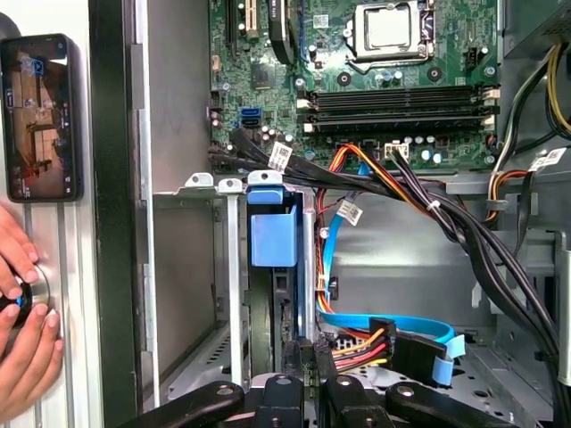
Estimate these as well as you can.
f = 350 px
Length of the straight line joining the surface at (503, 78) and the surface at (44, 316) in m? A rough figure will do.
roughly 0.49 m
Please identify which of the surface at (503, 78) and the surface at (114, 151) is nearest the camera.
the surface at (114, 151)
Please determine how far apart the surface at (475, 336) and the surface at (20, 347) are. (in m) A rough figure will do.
roughly 0.43 m
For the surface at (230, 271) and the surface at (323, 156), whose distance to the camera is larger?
the surface at (323, 156)
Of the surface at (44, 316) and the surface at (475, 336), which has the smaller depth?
the surface at (475, 336)
